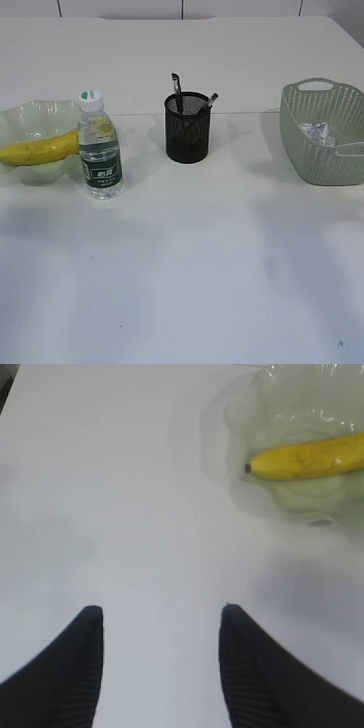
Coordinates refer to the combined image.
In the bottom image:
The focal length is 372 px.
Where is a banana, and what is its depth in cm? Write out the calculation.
Position in the image: (325, 454)
Endpoints: (322, 440), (330, 475)
Size in pixels = √((330 - 322)² + (475 - 440)²) = 36 px
Actual size ≈ 3.9 cm
Depth = focal length × actual size / size in pixels = 372 × 3.9 / 36 = 40.3 cm
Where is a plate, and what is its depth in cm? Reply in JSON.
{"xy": [276, 410], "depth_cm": 44.7}
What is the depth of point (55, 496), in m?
0.443
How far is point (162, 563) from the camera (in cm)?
40.7
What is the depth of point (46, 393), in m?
0.497
